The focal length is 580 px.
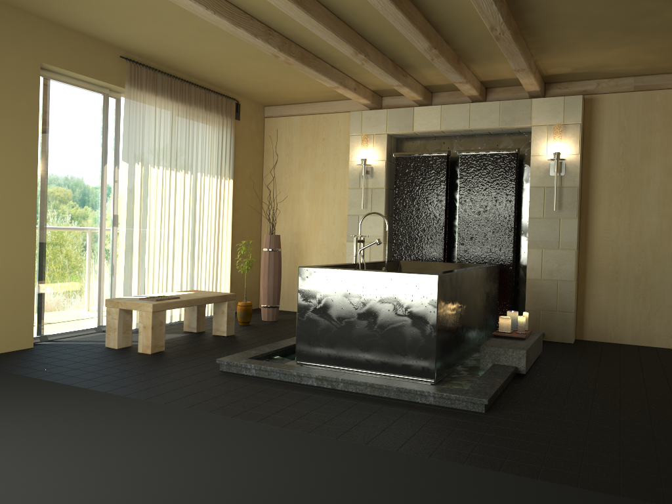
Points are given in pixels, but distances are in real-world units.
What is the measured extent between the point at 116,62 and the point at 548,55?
13.0ft

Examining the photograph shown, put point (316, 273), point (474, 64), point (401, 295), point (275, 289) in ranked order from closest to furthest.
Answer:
point (401, 295), point (316, 273), point (474, 64), point (275, 289)

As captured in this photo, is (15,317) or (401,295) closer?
(401,295)

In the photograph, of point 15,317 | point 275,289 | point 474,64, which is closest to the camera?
point 15,317

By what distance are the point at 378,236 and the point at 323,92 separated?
1.81m

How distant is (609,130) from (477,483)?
4.62 meters

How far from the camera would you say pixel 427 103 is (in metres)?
6.56

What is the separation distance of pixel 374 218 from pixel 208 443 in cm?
422

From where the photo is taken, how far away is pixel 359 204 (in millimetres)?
6691

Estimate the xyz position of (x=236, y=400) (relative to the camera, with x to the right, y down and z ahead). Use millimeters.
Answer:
(-583, 924, 3413)

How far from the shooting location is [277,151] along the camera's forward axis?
756 cm

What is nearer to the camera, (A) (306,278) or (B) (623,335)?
(A) (306,278)

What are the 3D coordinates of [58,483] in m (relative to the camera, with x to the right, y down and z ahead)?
(-1.07, 0.92, 2.24)

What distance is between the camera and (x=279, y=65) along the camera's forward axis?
5773 millimetres

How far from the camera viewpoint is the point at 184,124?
20.3 ft

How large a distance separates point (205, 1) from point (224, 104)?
285 cm

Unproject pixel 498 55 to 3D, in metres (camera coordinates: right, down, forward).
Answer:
(1.47, -1.69, 5.25)

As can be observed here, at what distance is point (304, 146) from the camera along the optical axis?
7391mm

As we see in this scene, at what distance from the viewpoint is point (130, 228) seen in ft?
18.3

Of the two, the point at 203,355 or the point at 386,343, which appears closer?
the point at 386,343

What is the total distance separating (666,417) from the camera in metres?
3.34

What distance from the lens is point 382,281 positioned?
4.01m

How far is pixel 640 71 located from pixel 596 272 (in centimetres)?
199
